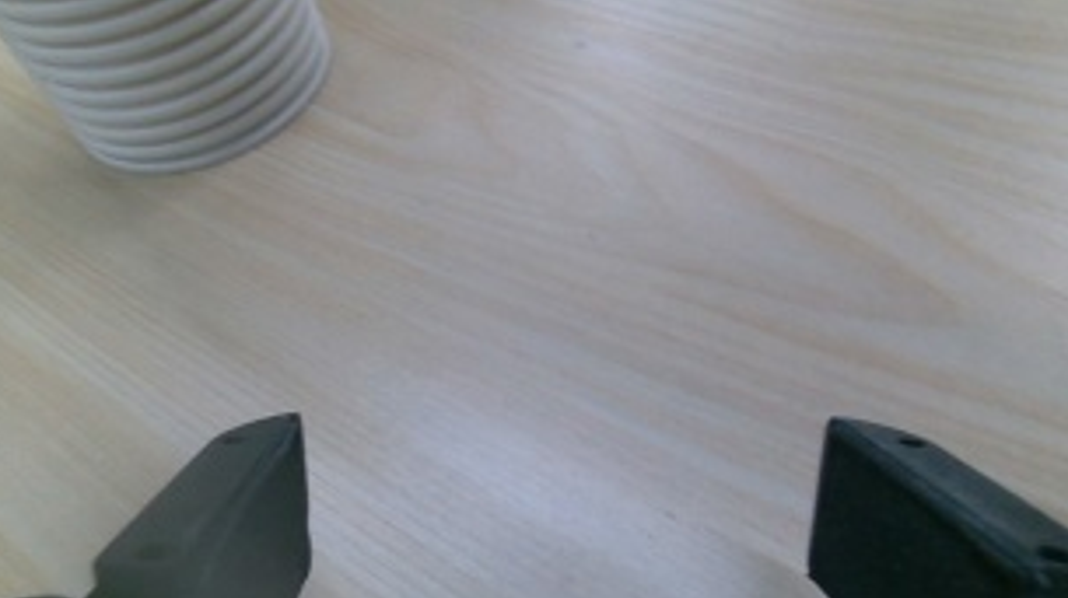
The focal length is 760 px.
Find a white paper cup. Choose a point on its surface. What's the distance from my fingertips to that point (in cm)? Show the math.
Where the fingertips would meet: at (552, 459), depth ~ 11.2 cm
White paper cup: at (176, 75), depth ~ 17.3 cm
Forward = object depth - fingertip depth = 17.3 - 11.2 = 6.1 cm
Right of the fingertips ~ -8.1 cm
Down from the fingertips ~ -8.4 cm
Straight-line distance = sqrt(forward**2 + right**2 + down**2) = sqrt(6.1**2 + (-8.1)**2 + (-8.4)**2) = 13.2 cm
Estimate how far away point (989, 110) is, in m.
0.16
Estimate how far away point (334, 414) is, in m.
0.15
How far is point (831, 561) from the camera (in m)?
0.10
